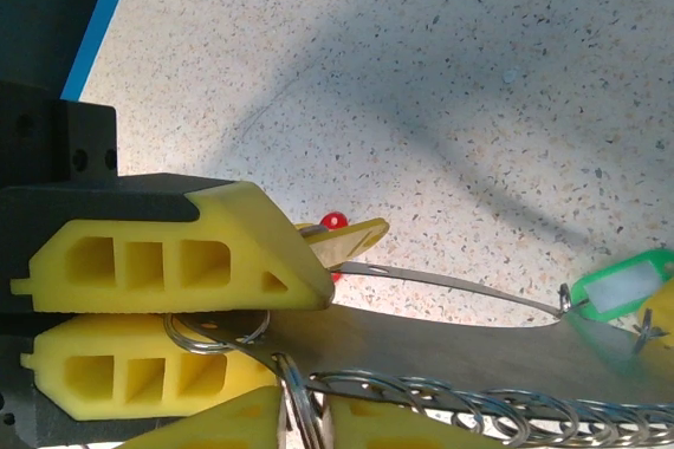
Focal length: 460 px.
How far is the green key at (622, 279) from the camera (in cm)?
20.3
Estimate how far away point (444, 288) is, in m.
0.266
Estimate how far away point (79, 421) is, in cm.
10.2
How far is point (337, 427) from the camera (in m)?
0.073
